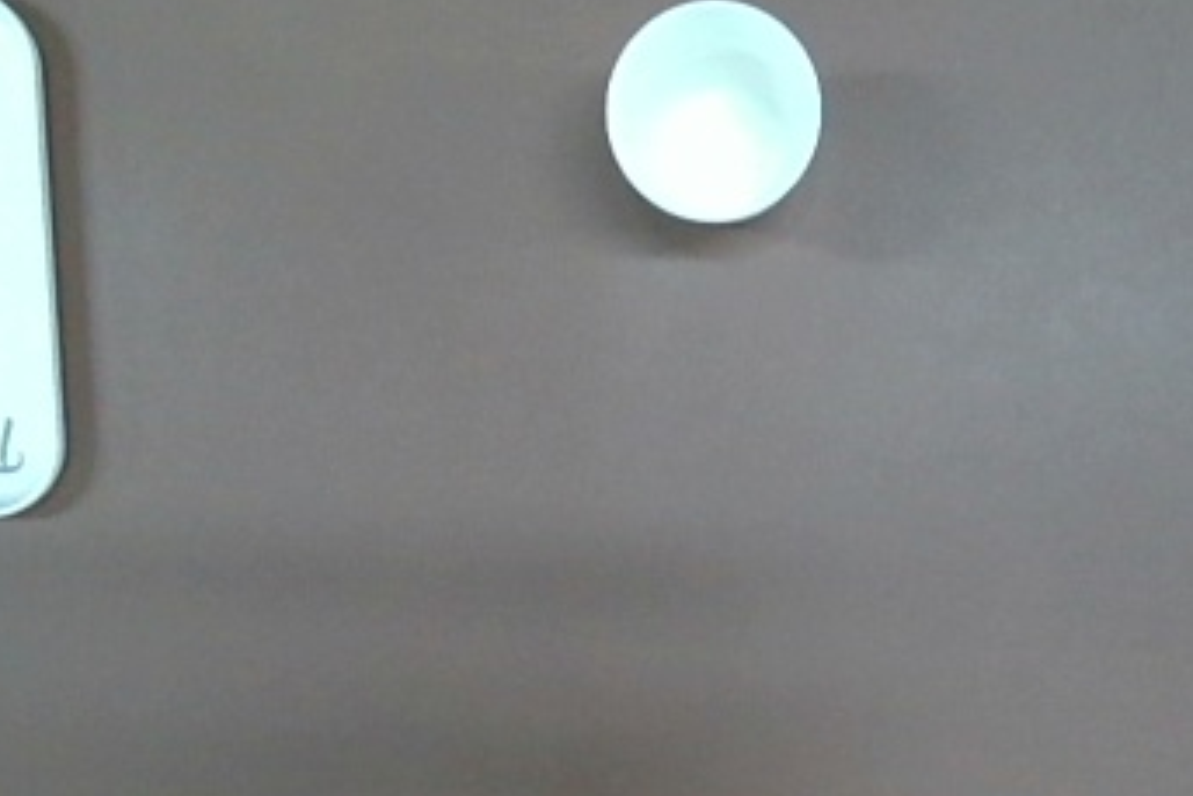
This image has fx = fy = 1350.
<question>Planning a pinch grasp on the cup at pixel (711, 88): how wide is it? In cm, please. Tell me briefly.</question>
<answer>The physical width of the cup at pixel (711, 88) comes out to 7.7 centimetres.</answer>
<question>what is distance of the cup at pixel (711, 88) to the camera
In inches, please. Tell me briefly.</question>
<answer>From where the picture was taken, the cup at pixel (711, 88) is about 21.4 inches away.</answer>
